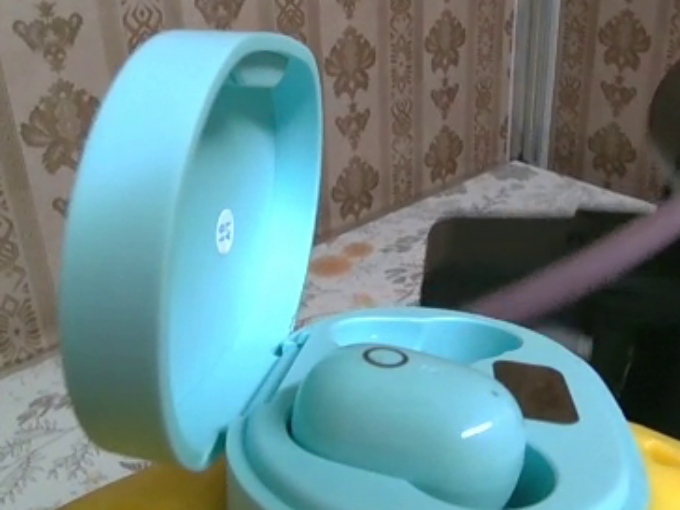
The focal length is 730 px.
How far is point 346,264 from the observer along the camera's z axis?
69.0cm

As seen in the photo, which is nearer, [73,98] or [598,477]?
[598,477]

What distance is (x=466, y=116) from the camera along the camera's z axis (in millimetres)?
872

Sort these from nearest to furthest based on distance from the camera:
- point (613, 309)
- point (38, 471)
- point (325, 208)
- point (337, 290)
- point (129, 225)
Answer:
point (129, 225) → point (613, 309) → point (38, 471) → point (337, 290) → point (325, 208)

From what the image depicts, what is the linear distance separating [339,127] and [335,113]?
1.8cm

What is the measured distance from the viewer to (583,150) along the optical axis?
89.8cm

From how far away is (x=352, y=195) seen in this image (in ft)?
2.597

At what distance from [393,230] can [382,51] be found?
0.615 feet

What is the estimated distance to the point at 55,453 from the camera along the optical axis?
491mm

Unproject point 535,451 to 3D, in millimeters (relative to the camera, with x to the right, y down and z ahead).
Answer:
(17, 17, 64)

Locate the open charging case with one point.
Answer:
(189,256)

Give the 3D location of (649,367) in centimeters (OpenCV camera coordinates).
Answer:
(9.6, 3.5, 22.0)

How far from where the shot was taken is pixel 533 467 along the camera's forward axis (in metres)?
0.064

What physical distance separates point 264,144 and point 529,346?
4.2cm

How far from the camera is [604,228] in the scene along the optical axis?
0.732 feet

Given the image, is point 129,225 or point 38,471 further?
point 38,471

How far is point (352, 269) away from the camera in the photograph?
679 mm

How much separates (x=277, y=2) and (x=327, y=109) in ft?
0.401
